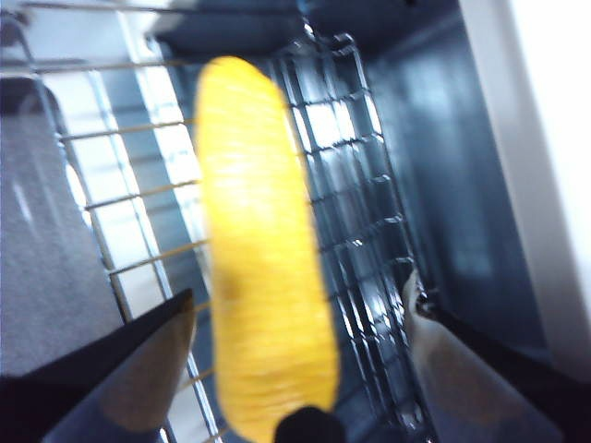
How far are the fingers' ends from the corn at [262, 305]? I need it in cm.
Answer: Close to 2.0 centimeters.
